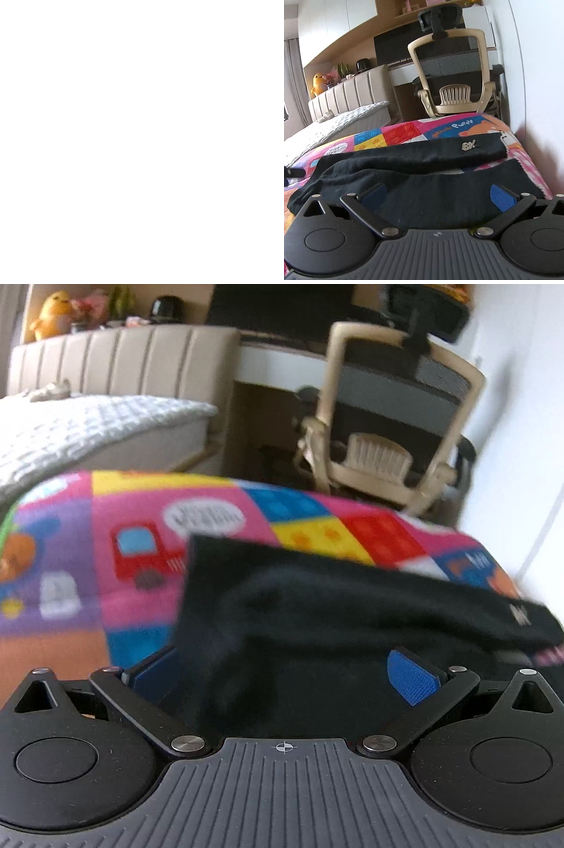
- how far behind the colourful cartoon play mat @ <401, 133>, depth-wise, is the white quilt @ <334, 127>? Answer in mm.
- 512 millimeters
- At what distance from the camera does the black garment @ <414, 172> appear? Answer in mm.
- 268 millimeters
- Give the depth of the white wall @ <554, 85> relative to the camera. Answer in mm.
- 206 millimeters
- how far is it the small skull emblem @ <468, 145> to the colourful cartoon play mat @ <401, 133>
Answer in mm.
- 204 millimeters
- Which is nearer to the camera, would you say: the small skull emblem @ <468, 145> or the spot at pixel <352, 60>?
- the small skull emblem @ <468, 145>
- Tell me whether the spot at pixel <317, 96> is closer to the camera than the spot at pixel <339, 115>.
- no
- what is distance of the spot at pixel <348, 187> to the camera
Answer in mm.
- 268 millimeters
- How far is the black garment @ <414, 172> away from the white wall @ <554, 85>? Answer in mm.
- 296 millimeters
